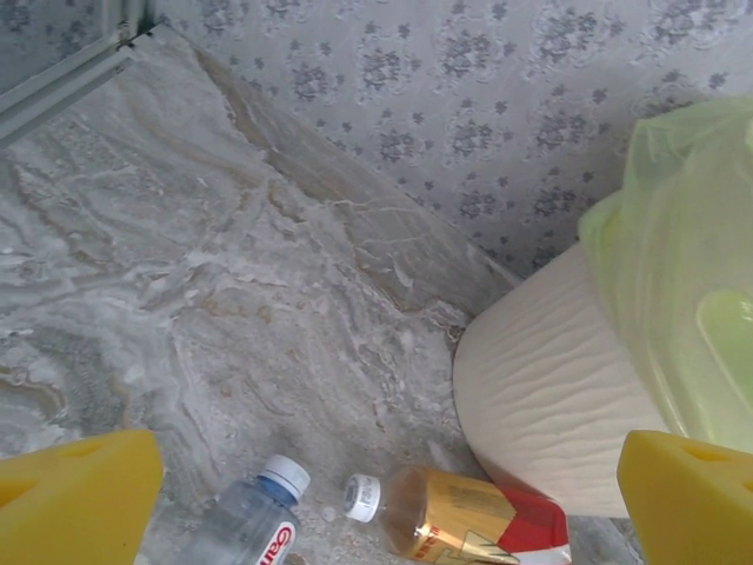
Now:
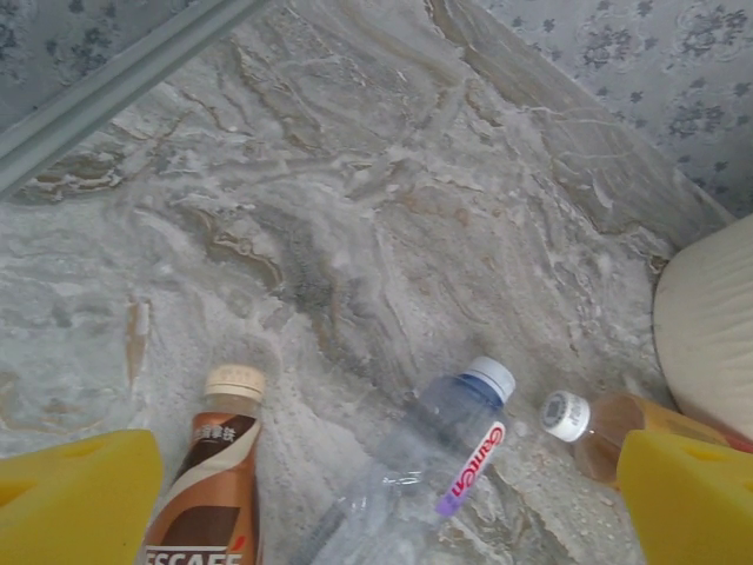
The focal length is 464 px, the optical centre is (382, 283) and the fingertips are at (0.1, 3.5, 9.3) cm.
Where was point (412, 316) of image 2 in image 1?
[213, 420]
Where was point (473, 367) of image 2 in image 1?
[268, 467]
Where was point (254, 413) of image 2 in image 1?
out of view
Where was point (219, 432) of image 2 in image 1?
out of view
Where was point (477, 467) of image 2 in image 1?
out of view
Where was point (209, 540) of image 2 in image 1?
out of view
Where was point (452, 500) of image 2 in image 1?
out of view
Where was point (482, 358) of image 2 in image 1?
[277, 456]
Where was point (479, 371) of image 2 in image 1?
[272, 471]
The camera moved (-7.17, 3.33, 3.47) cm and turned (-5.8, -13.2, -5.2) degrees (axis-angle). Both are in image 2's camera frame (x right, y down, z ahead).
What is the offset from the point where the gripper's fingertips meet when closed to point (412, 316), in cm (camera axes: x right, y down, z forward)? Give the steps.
Match in image 1: (213, 420)
Lens distortion: small
With the camera's turn undone = (213, 420) rotated by (5.8, 13.2, 5.2) degrees = (320, 354)
Parallax in x = 320 - 412 = -92 px
Pixels from centre = 320 - 382 = -62 px
Depth = (focal length * move right - pixels from centre * move ahead) / parallax = (464 * (-7.17) - (-62) * 3.47) / (-92) = (-3326.88 - (-215.14)) / (-92) = -3111.74 / (-92) = 33.8 cm
Right of the camera = (x - centre x) * depth / focal length = (412 - 382) * 33.8 / 464 = 2.2 cm
Down from the camera = (y - centre y) * depth / focal length = (316 - 283) * 33.8 / 464 = 2.4 cm
Offset = (right, down, depth) - fingertips = (2.2, 2.4, 33.8) - (0.1, 3.5, 9.3) = (2.1, -1.1, 24.5) cm
Would closing now pinch that exact spot? no
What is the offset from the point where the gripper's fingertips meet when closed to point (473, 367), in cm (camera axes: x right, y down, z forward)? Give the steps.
Match in image 1: (268, 467)
Lens distortion: small
With the camera's turn undone = (268, 467) rotated by (5.8, 13.2, 5.2) degrees = (366, 404)
Parallax in x = 366 - 473 = -107 px
Pixels from centre = 366 - 382 = -16 px
Depth = (focal length * move right - pixels from centre * move ahead) / parallax = (464 * (-7.17) - (-16) * 3.47) / (-107) = (-3326.88 - (-55.52)) / (-107) = -3271.36 / (-107) = 30.6 cm
Right of the camera = (x - centre x) * depth / focal length = (473 - 382) * 30.6 / 464 = 6.0 cm
Down from the camera = (y - centre y) * depth / focal length = (367 - 283) * 30.6 / 464 = 5.5 cm
Offset = (right, down, depth) - fingertips = (6.0, 5.5, 30.6) - (0.1, 3.5, 9.3) = (5.9, 2.0, 21.3) cm
Would closing now pinch that exact spot? no
